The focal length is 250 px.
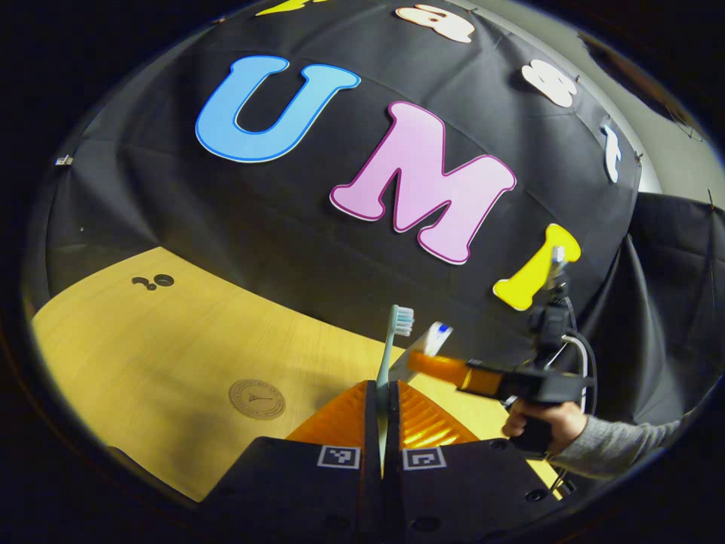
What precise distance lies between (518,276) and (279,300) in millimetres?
648

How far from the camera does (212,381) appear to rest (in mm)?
295

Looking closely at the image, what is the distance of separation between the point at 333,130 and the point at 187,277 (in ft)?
1.718

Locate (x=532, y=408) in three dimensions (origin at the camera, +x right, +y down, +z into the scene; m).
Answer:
(0.159, 0.149, 0.153)

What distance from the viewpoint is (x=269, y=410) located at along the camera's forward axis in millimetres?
298

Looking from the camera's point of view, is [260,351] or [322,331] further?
[322,331]

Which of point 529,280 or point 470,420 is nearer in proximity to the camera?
point 470,420

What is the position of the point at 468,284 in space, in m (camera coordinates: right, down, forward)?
(0.273, 0.036, 0.579)

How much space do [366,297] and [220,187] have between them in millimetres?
463

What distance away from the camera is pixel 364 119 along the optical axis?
403 millimetres

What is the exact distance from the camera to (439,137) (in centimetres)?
42.6

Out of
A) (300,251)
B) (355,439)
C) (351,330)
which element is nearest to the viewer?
(355,439)

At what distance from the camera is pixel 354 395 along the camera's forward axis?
0.110 m

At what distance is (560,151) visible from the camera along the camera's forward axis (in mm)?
425

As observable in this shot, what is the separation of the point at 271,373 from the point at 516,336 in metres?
0.732

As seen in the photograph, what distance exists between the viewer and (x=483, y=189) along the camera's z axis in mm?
476

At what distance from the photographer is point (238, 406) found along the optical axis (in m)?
0.274
